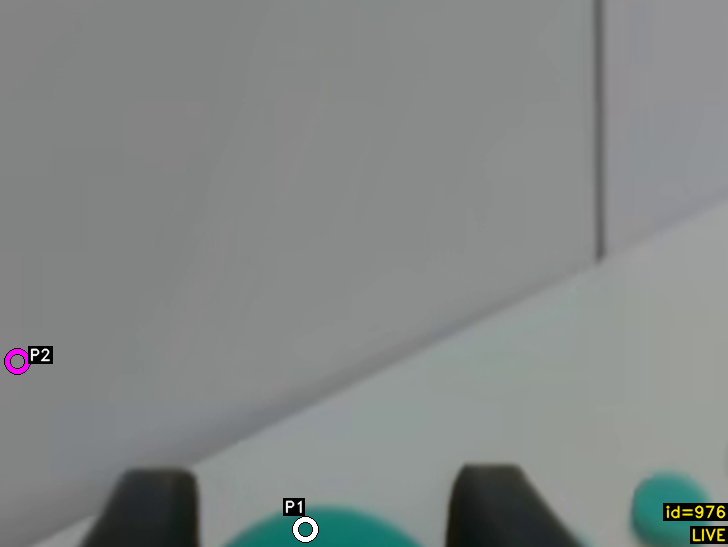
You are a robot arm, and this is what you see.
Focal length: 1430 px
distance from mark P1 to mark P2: 16.6 inches
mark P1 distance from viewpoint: 4.3 inches
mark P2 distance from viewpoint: 20.2 inches
